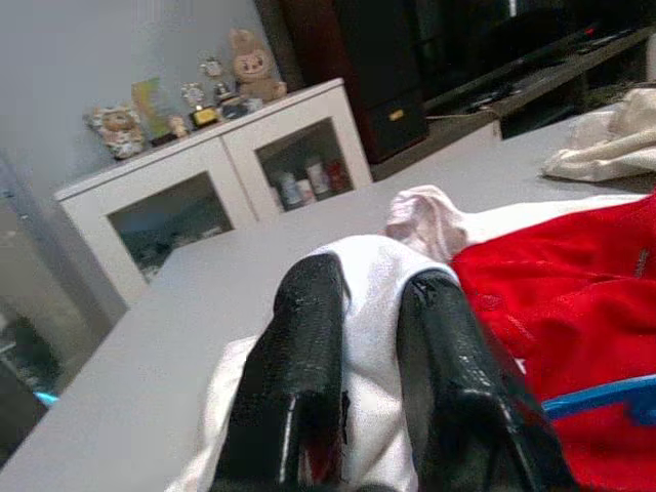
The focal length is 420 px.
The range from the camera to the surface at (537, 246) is 30.0 cm.
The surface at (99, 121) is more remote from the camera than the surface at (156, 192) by 22.4 cm.
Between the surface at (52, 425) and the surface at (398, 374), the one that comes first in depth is the surface at (398, 374).
